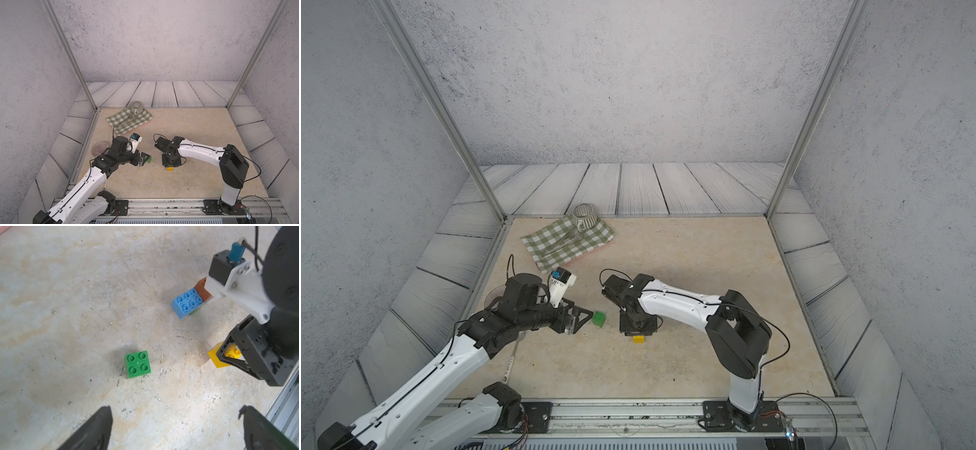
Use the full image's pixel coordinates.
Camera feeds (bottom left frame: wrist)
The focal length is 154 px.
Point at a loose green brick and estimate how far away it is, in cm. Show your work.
Pixel: (137, 364)
Endpoints: (124, 366), (149, 362)
Span in pixels = sqrt((149 - 124)^2 + (366 - 362)^2) = 25 px
Real span: about 3.5 cm
Depth = focal length * real span / span in pixels = 154 * 3.5 / 25 = 21.6 cm
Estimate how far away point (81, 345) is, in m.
0.236
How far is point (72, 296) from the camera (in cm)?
25.3
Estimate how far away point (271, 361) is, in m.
0.155
